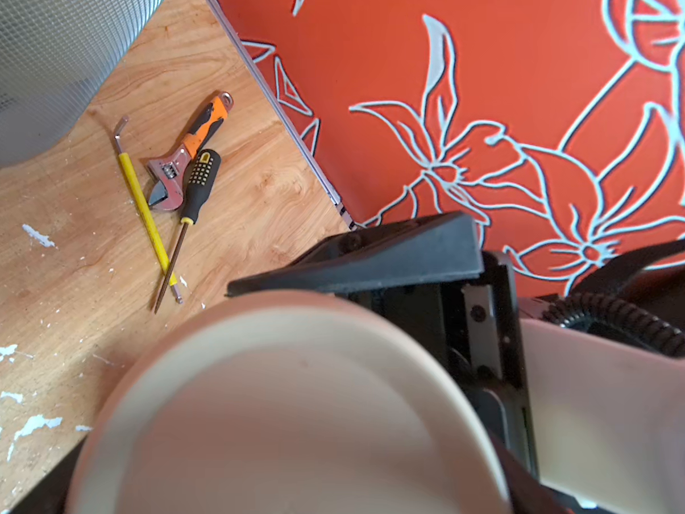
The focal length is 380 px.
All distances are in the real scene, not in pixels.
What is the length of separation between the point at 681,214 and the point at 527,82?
0.806 feet

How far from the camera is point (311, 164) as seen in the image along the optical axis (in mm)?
649

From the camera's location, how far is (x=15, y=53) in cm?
18.9

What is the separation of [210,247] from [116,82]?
0.669 ft

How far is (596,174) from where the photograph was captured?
0.559m

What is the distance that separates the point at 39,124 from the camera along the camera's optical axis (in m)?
0.281

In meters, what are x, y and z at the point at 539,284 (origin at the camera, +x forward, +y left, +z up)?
(0.686, -0.313, -0.037)

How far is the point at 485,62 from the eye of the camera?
528 millimetres

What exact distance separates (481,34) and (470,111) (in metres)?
0.095

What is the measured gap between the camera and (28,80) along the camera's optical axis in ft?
0.712

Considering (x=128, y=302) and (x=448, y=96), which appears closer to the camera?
(x=128, y=302)

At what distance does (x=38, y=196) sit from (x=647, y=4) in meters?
0.644

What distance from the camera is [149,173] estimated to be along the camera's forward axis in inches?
15.41

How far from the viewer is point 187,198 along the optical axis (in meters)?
0.408

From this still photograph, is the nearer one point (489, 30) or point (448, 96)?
point (489, 30)

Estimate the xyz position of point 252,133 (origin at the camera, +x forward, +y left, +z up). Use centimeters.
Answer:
(53.3, 13.2, 16.9)

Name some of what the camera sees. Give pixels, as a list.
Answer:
- lid (294, 445)

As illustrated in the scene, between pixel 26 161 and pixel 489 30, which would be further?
pixel 489 30
